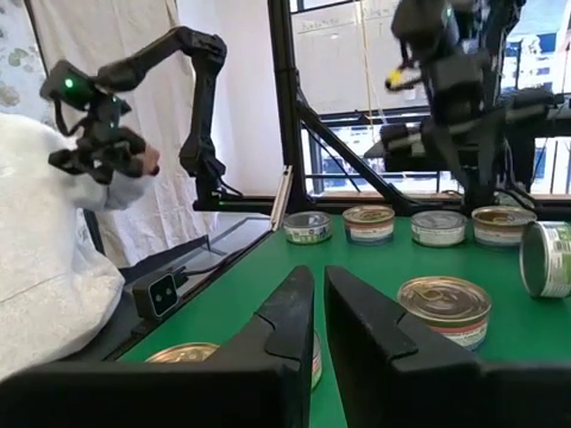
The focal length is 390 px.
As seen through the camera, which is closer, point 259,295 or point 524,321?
point 524,321

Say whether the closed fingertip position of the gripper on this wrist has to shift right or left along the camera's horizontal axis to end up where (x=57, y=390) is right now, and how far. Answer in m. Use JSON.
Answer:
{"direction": "left", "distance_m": 0.032}

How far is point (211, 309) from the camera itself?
19.30 inches

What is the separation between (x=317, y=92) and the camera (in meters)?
3.028

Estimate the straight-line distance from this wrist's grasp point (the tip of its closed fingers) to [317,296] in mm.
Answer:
393

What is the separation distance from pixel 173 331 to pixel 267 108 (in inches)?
107.79

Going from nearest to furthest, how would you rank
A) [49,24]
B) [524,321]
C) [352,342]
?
[352,342], [524,321], [49,24]

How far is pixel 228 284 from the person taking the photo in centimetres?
55.5

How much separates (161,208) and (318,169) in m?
1.852

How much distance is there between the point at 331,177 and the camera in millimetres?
821

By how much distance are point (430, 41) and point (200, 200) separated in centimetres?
65.1

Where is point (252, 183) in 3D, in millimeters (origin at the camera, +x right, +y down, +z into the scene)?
(-282, -260, 3322)

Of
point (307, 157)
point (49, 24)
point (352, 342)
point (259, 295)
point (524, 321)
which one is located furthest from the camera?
point (49, 24)

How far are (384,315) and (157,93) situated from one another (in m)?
2.442

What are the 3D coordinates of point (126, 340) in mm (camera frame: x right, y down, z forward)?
(-181, 144, 439)

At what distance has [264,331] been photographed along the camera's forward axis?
0.068 m

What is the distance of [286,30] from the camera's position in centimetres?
68.8

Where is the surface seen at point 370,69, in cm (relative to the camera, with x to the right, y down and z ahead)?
(61.9, -105.5, 281.6)

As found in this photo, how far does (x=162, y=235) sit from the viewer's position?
8.253 ft

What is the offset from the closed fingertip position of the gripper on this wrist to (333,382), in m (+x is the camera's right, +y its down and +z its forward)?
(0.032, 0.132, 0.235)

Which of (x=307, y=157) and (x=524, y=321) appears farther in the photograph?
(x=307, y=157)

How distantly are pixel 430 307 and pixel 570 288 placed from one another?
0.543ft

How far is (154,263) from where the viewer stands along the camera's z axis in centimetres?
245.6

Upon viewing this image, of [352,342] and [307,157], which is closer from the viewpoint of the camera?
[352,342]

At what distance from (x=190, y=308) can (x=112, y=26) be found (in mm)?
1897

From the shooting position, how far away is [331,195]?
33.41 inches

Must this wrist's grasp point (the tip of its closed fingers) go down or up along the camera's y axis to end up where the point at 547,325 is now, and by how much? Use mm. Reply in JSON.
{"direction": "down", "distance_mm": 94}
